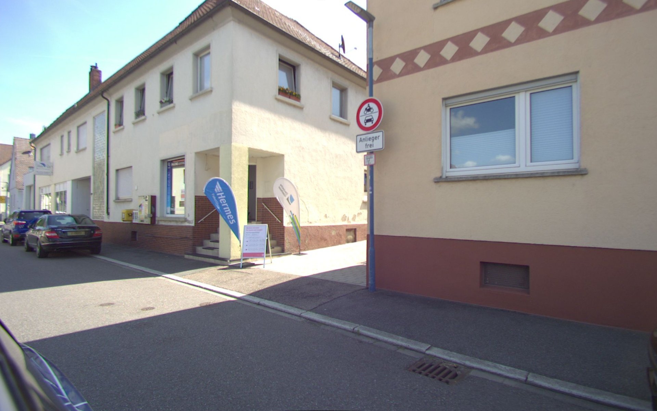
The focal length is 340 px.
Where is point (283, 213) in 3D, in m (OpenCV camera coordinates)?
(-1.30, 0.30, 11.00)

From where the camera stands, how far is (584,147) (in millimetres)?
4429

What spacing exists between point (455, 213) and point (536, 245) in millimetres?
1173

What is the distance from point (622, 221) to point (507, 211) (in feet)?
4.11

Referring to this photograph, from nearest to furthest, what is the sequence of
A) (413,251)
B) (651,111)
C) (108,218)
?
(651,111)
(413,251)
(108,218)

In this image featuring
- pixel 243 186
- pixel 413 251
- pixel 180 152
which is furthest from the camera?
pixel 180 152

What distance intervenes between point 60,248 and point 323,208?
8.66 meters

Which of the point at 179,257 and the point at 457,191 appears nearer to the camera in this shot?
the point at 457,191

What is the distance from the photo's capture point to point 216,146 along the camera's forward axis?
997 cm

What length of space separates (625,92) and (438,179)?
8.04 ft

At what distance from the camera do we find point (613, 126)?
421 cm

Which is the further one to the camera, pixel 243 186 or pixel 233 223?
pixel 243 186

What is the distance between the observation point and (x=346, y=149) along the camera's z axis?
13742mm

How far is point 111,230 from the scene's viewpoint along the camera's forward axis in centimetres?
1533

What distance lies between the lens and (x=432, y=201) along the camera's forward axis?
5630 millimetres

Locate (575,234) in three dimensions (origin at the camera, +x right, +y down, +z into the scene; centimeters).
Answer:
(326, 38, 442)

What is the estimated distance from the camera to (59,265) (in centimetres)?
979

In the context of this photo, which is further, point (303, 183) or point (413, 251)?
point (303, 183)

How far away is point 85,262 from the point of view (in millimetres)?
10562

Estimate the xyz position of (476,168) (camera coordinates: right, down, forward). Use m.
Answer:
(2.38, -0.54, 5.33)

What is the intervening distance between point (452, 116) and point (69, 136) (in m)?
23.9

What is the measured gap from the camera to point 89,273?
8.67 m

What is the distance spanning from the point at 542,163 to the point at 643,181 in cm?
107
